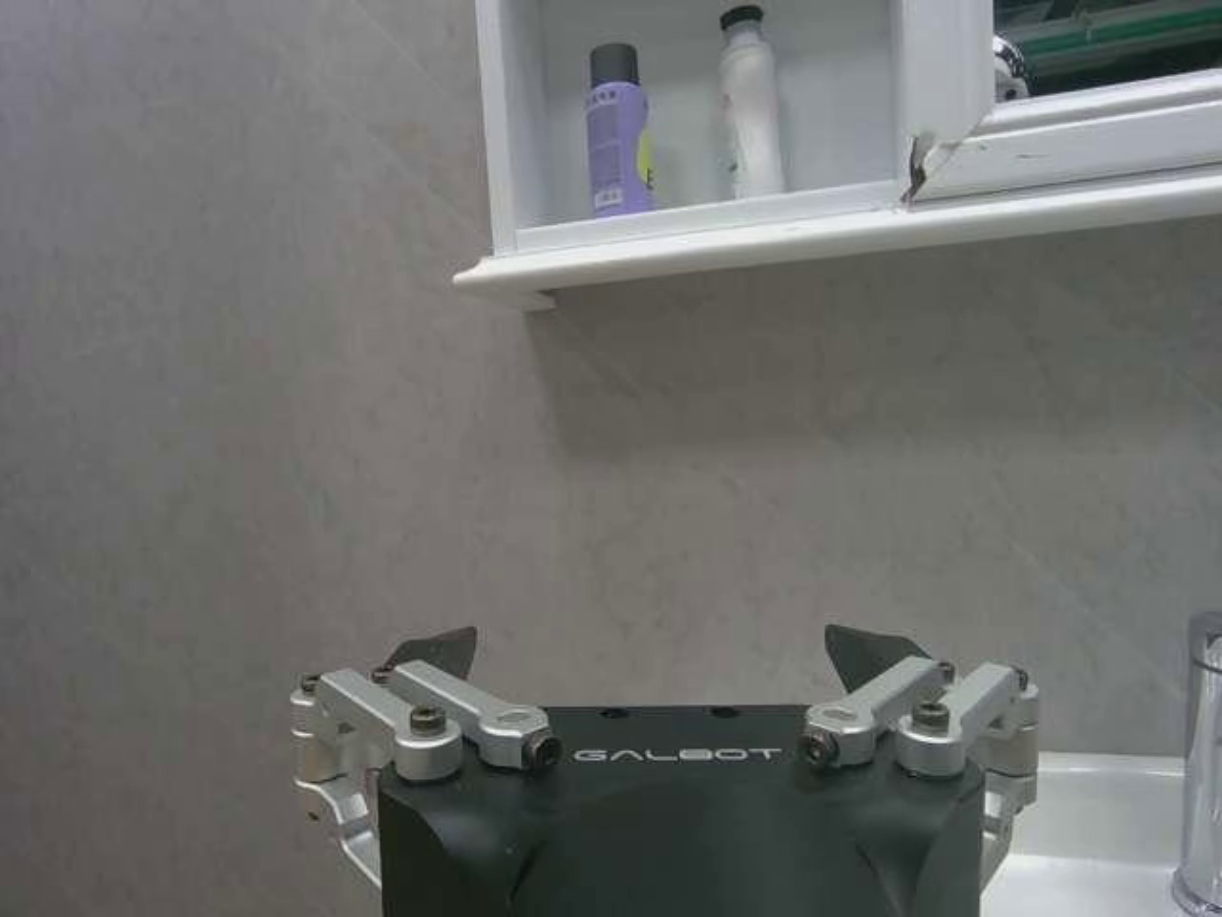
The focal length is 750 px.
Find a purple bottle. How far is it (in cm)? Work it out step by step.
Position in the image: (619, 128)
Opposite edges: (608, 44), (624, 213)
Size in pixels = √((624 - 608)² + (213 - 44)²) = 170 px
Real size ≈ 11.5 cm
Distance from the camera = focal length · real size / size in pixels = 750 · 11.5 / 170 = 50.7 cm
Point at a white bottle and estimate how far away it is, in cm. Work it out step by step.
Position in the image: (749, 106)
Opposite edges: (724, 103), (775, 97)
Size in pixels = √((775 - 724)² + (103 - 97)²) = 51 px
Real size ≈ 3.5 cm
Distance from the camera = focal length · real size / size in pixels = 750 · 3.5 / 51 = 51.5 cm
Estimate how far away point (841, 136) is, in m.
0.542
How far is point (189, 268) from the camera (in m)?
0.688
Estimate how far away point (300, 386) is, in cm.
67.2
